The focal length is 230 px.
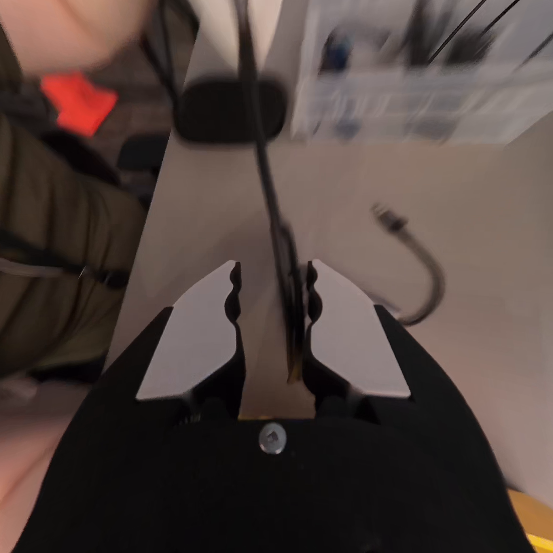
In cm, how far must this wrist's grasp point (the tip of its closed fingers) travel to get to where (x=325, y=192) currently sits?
22.6

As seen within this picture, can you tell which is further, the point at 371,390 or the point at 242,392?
the point at 242,392

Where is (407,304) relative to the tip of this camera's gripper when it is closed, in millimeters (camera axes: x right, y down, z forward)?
(157, 40, 132)

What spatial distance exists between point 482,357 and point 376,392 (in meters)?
0.279

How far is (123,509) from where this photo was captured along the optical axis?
41mm

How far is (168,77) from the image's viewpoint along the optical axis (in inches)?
47.31

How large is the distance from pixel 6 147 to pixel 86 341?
0.911 feet

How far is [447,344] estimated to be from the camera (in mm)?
261

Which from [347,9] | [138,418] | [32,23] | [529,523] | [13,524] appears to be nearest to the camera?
[138,418]

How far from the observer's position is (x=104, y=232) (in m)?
0.371

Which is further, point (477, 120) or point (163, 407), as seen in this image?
point (477, 120)

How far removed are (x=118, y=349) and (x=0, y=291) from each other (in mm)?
137

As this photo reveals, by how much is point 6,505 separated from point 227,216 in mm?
345

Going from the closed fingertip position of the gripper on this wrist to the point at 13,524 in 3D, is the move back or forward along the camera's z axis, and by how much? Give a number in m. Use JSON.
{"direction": "forward", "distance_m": 0.037}

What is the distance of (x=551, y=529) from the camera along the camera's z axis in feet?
0.505

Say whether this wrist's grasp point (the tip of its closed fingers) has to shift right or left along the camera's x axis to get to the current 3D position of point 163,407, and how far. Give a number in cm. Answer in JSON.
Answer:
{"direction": "left", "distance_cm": 2.8}

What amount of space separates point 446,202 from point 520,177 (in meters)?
0.095

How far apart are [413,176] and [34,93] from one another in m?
2.366

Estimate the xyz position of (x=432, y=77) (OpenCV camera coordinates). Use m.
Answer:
(0.155, -0.198, 0.231)

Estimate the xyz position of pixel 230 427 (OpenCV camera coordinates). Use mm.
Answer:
(-10, 34, 52)

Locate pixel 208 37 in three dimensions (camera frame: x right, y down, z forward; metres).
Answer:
(-0.130, -0.455, 0.441)

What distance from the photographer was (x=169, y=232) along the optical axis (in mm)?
346

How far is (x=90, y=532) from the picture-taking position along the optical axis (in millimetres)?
38

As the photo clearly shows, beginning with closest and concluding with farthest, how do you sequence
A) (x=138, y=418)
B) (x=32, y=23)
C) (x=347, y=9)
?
(x=138, y=418)
(x=32, y=23)
(x=347, y=9)

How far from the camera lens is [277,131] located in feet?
1.169

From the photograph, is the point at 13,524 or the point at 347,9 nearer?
the point at 13,524

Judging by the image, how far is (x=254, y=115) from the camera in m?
0.120
